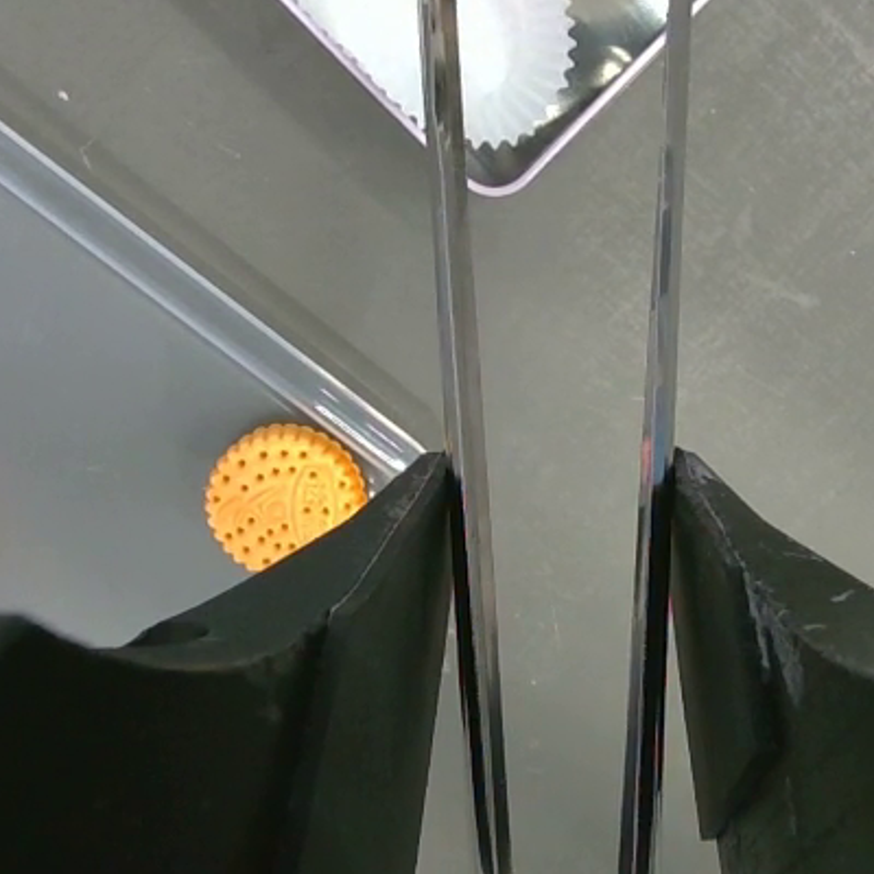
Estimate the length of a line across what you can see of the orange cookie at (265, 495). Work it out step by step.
Physical span ≈ 4.7 cm
Edges: (212, 528), (343, 449)
Span in pixels = sqrt((343 - 212)^2 + (528 - 449)^2) = 153 px
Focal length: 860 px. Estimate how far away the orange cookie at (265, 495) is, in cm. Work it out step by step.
Depth = focal length * physical span / span in pixels = 860 * 4.7 / 153 = 26.4 cm
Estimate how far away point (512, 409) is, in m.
0.270
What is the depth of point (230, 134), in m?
0.247
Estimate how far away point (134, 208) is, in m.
0.249
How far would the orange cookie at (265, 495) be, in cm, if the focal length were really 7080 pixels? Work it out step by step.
Depth = focal length * physical span / span in pixels = 7080 * 4.7 / 153 = 217.5 cm
